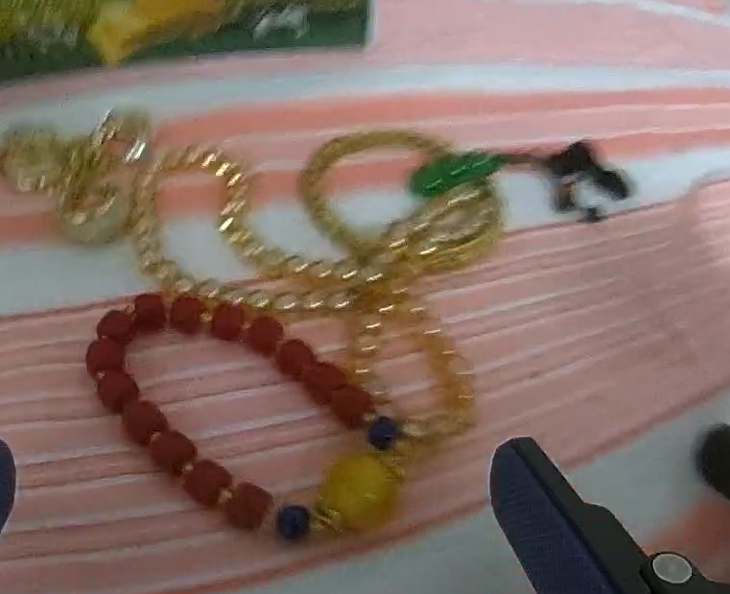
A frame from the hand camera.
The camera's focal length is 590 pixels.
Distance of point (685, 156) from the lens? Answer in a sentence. The range from the camera to point (685, 156) is 25.2 cm.
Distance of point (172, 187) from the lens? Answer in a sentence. The range from the camera to point (172, 187) is 17.8 cm.
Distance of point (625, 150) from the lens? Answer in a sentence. The range from the camera to point (625, 150) is 24.3 cm.
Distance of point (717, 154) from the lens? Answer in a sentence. The range from the camera to point (717, 154) is 26.3 cm.
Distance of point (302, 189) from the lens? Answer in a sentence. The range from the camera to point (302, 189) is 18.7 cm.
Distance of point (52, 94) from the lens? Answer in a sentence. The range from the camera to point (52, 94) is 19.9 cm.
